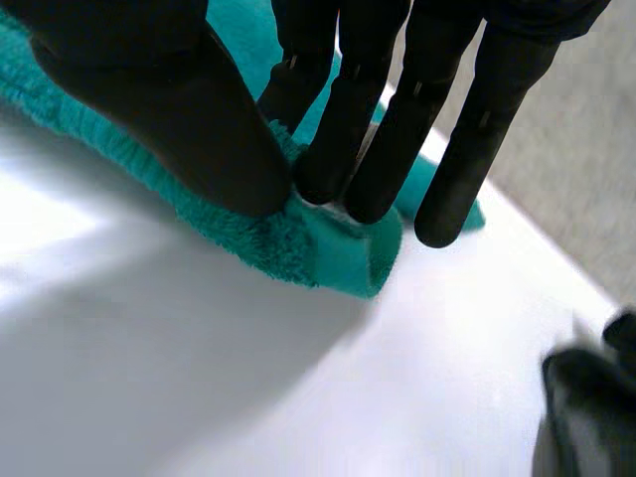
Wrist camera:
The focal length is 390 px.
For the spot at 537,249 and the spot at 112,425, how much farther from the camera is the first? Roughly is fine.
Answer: 312 mm
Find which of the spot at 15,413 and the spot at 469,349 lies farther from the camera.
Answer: the spot at 469,349
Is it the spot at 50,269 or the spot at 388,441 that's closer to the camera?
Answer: the spot at 50,269
